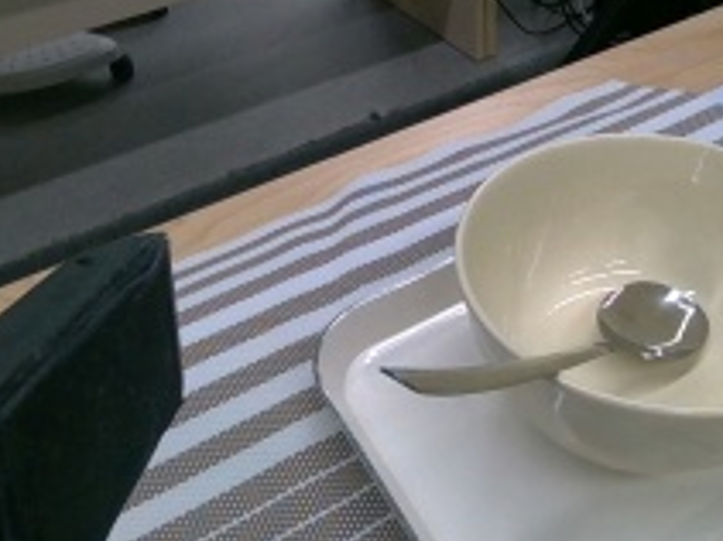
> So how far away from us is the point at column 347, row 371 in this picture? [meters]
0.282
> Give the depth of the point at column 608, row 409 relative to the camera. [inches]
7.3
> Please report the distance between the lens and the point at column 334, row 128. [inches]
59.7
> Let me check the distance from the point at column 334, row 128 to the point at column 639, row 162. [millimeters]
1290
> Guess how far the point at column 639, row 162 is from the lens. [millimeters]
259
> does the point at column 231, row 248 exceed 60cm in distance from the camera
No
